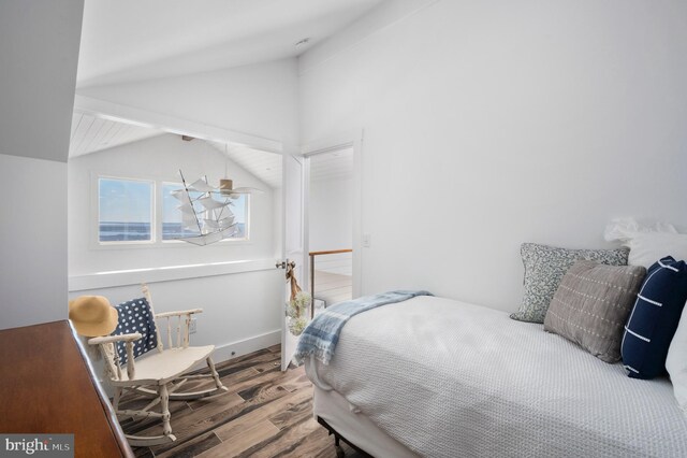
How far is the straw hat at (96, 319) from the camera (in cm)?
192.9
